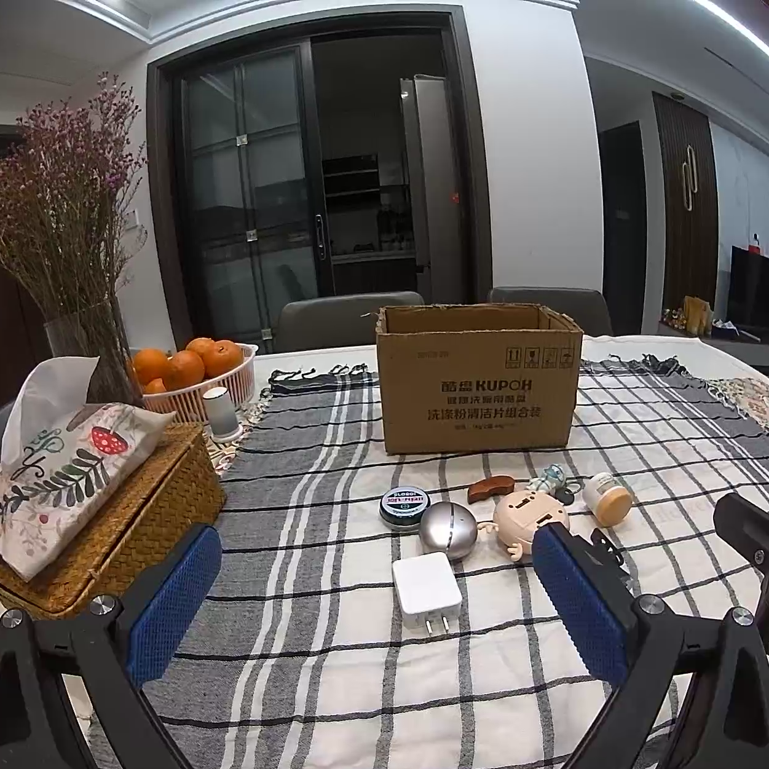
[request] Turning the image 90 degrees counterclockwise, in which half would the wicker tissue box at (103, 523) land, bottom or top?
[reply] Bottom
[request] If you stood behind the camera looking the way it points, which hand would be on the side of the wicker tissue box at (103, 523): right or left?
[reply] Left
